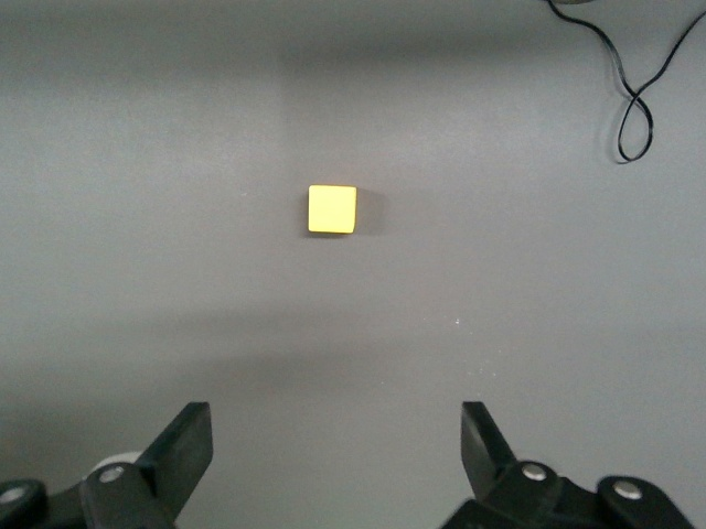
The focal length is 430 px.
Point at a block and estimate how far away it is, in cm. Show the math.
Position in the image: (332, 203)
Edge pixels: (331, 233), (333, 185)
Size in the image = √((333 - 331)² + (233 - 185)²) = 48 px
Physical size ≈ 5.2 cm
Depth = focal length · physical size / size in the image = 430 · 5.2 / 48 = 46.6 cm
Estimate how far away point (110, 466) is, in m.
0.11
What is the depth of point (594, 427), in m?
0.56
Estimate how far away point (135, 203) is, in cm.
52.7
